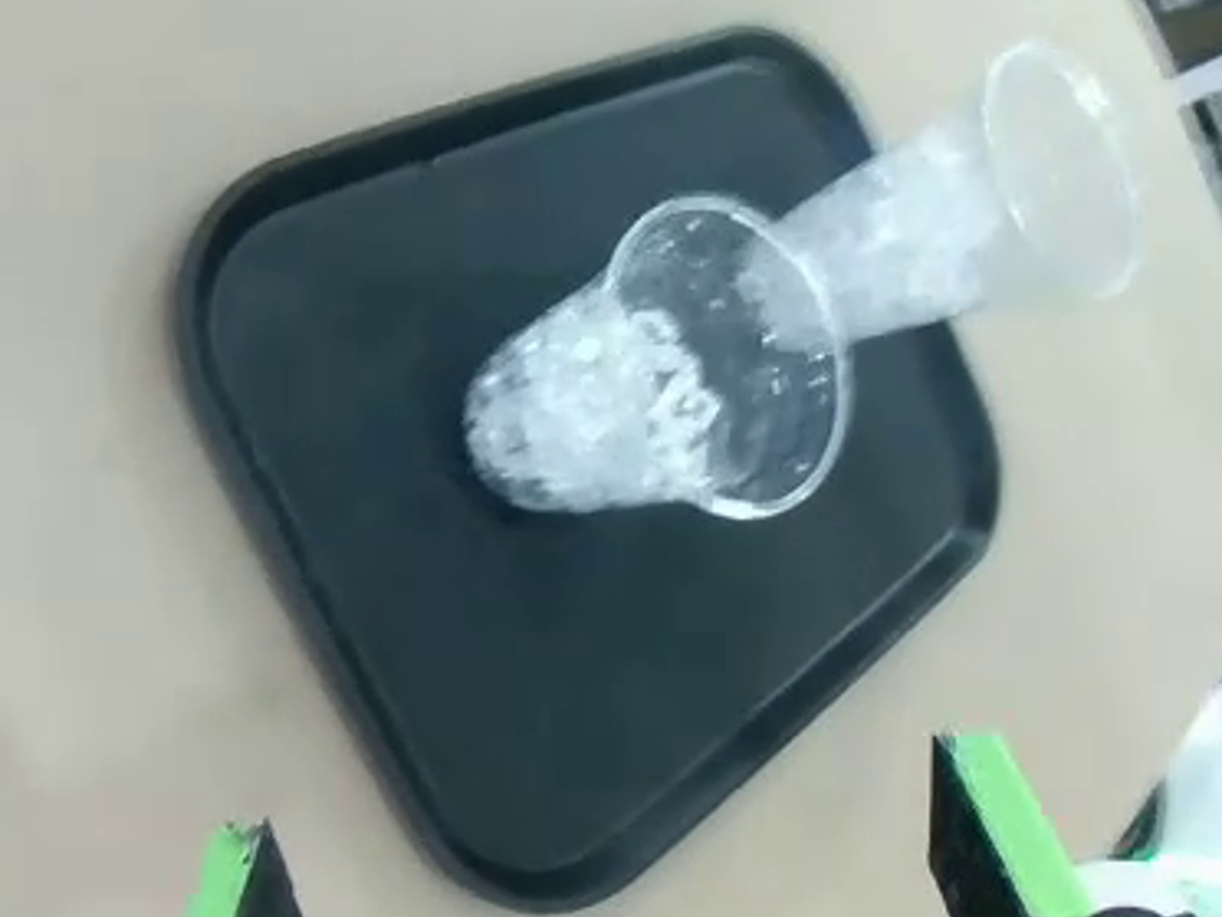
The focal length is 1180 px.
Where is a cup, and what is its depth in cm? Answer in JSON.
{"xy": [622, 353], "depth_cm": 31.5}
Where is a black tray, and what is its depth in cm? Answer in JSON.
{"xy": [563, 685], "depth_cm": 41.0}
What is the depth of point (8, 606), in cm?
31.4
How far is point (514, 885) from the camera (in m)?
0.38
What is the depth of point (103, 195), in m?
0.34
